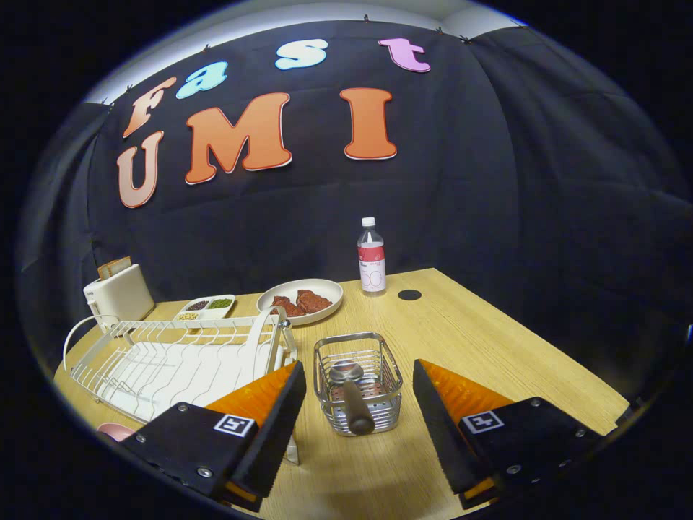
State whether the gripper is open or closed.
The gripper is open.
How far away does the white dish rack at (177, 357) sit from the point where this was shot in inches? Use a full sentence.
The white dish rack at (177, 357) lies at roughly 12.0 inches from the camera.
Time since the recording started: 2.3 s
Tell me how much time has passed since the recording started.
2.3 seconds have passed since the recording started.
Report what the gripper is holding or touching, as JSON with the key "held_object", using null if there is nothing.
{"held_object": null}
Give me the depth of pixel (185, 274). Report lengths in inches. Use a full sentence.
The image puts pixel (185, 274) at a depth of 26.1 inches.
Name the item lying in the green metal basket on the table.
The basket is silver, not green; a utensil with a dark handle is in it.
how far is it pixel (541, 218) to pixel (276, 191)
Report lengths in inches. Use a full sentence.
The distance from pixel (541, 218) to pixel (276, 191) is 32.2 inches.
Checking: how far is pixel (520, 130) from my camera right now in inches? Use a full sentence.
Pixel (520, 130) is at a depth of 20.5 inches.
